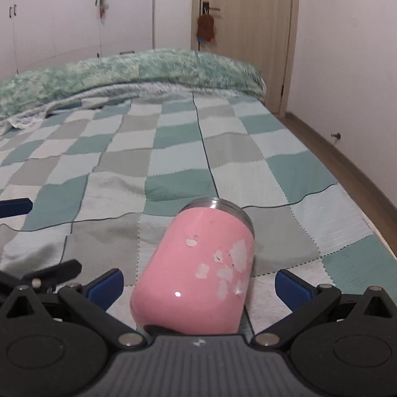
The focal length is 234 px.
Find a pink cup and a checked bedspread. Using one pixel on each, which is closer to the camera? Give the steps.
Pink cup: at (200, 269), depth: about 14.8 cm
Checked bedspread: at (168, 147), depth: about 43.8 cm
Compare the depths: 14.8 < 43.8
Answer: pink cup
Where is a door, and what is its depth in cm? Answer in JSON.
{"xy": [240, 21], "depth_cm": 141.1}
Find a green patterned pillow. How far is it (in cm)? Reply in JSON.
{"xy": [106, 74], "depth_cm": 66.8}
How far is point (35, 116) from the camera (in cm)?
62.4
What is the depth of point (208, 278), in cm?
14.5
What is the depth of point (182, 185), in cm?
33.8
